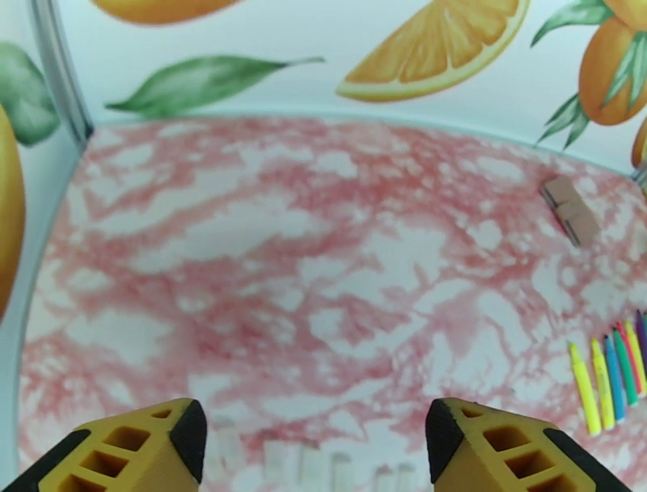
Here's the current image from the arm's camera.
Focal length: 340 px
1. Check whether the distance from the camera to the spot at pixel (340, 172) is below 22 centimeters.
no
2. Tell me by how much the spot at pixel (158, 61) is farther from the camera than the spot at pixel (278, 449). Measure in cm.
11.8 centimeters
3. What's the range from the camera to the spot at pixel (542, 40) (cm)?
32.0 centimeters
4. Straight-line distance, the spot at pixel (147, 184) to the spot at pixel (278, 449) (cm)?
29.2 centimeters
5. What's the camera's distance to the spot at pixel (159, 224) (cm)?
31.2 centimeters
